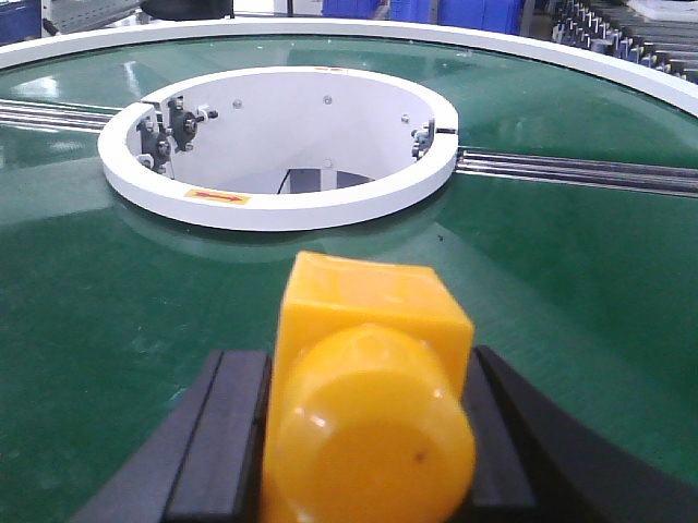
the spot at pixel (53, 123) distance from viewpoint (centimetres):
99
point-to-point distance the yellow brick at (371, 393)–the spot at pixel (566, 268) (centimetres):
60
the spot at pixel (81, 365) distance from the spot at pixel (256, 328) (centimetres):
16
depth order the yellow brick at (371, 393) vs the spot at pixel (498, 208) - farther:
spot at pixel (498, 208)
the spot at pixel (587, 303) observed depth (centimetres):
58
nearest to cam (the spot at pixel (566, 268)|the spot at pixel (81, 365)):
spot at pixel (81, 365)
